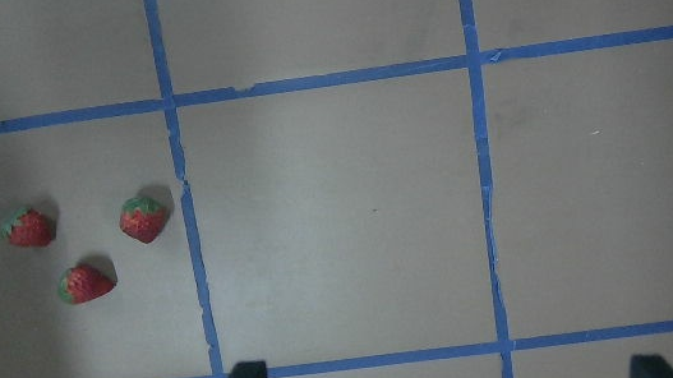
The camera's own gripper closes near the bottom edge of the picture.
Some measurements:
Distance from the claw tips to the strawberry at pixel <28, 227> is estimated at 427 millimetres.
